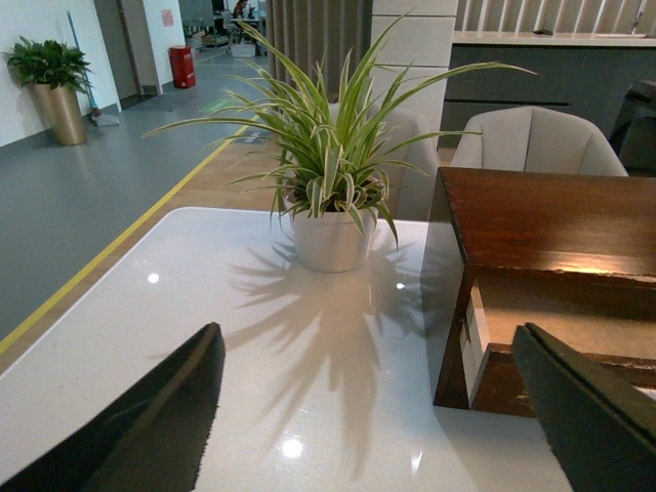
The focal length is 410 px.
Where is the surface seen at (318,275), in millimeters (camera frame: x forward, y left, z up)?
(730, 16, -42)

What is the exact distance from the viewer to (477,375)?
341mm

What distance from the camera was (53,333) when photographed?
0.598m

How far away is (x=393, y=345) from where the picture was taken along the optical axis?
581mm

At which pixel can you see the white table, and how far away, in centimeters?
[206,309], 65.0 centimeters

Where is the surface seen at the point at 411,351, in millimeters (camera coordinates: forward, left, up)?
(571, -118, -139)

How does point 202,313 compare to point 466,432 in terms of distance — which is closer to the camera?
point 466,432

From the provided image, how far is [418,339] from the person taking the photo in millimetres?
591

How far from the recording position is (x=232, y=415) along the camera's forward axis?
48.0 cm

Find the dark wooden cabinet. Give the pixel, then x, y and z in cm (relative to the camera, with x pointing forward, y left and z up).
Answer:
(543, 215), at (46.1, -24.6, 4.1)

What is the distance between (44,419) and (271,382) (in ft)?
0.875

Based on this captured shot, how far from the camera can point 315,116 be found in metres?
0.631

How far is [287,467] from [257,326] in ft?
0.753

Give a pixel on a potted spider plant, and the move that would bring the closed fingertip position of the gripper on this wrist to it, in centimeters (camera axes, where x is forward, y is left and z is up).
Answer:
(330, 174), offset (41.9, 0.4, 11.9)

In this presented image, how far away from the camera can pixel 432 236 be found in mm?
599

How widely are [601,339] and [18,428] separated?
25.29 inches

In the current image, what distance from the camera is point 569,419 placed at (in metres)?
0.084

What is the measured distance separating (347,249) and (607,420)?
2.054ft

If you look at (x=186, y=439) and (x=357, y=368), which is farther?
(x=357, y=368)
